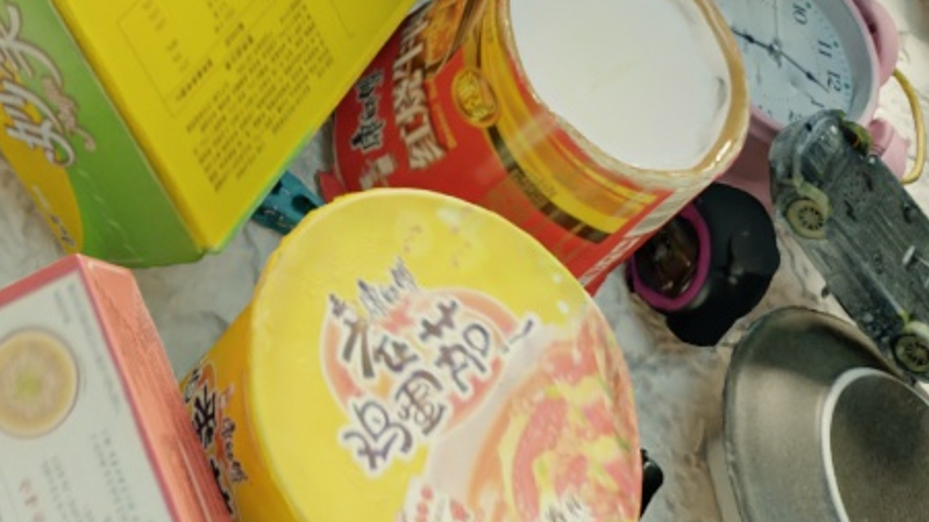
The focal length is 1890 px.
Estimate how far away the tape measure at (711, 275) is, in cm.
74.3
